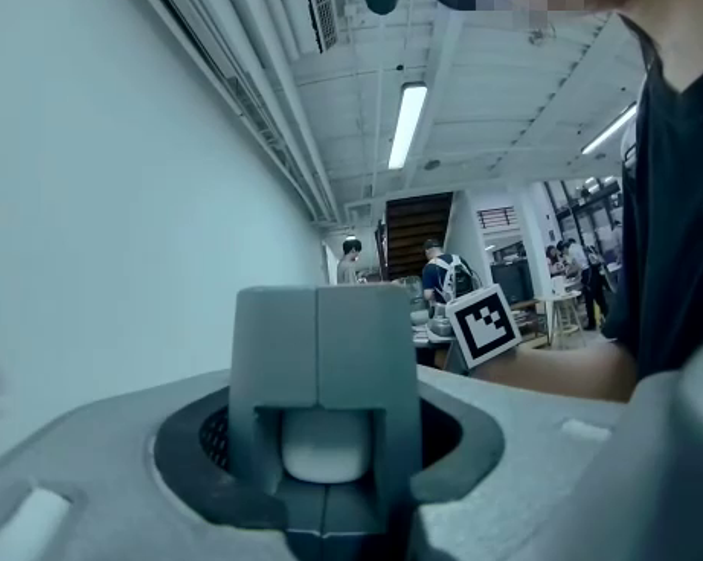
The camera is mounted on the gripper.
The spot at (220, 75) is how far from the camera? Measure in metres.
1.0
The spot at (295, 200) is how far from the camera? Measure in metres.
2.9
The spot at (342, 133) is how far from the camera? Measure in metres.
2.2
